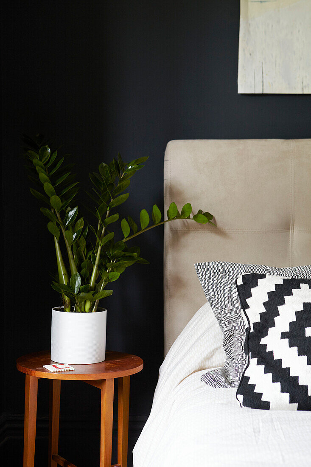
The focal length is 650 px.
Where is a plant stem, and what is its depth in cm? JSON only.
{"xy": [95, 267], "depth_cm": 205.5}
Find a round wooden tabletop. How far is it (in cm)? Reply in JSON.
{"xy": [82, 371], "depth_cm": 191.5}
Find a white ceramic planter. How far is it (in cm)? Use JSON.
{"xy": [78, 336], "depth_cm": 198.0}
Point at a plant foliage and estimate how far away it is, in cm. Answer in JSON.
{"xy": [82, 237], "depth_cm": 210.7}
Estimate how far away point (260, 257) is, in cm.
221.3
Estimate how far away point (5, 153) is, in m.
2.391
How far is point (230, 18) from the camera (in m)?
2.374
